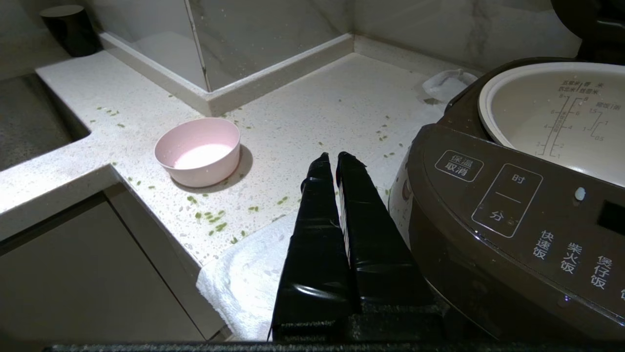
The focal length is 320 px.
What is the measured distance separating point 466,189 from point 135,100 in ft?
2.151

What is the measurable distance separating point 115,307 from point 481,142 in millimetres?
759

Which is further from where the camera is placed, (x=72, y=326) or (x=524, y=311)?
(x=72, y=326)

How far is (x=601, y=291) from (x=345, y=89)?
57.5 centimetres

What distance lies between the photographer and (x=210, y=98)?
0.554 meters

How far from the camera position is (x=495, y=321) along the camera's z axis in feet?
0.484

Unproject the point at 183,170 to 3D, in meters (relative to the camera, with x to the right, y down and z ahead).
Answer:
(-0.167, -0.011, 0.408)

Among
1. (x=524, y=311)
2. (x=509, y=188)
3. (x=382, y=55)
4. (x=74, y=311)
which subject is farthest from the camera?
(x=382, y=55)

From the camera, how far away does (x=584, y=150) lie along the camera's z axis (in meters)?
0.361

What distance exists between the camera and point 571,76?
33.0 centimetres

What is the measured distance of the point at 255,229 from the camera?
1.300 ft

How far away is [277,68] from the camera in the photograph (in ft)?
2.096

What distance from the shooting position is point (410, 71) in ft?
2.309

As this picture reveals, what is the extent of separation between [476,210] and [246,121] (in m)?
0.473

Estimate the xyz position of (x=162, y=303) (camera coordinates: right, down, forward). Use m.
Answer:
(-0.364, 0.300, 0.768)

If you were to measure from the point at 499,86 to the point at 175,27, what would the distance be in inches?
19.21

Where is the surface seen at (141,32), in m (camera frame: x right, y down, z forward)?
(-0.339, -0.291, 0.625)

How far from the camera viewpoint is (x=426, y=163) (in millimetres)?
187

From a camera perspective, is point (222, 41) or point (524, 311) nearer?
point (524, 311)

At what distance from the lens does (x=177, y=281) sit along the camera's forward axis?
763 millimetres

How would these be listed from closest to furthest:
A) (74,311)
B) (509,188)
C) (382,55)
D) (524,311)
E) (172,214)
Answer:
(524,311), (509,188), (172,214), (74,311), (382,55)

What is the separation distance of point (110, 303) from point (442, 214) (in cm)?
72.3

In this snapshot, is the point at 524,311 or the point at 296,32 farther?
the point at 296,32
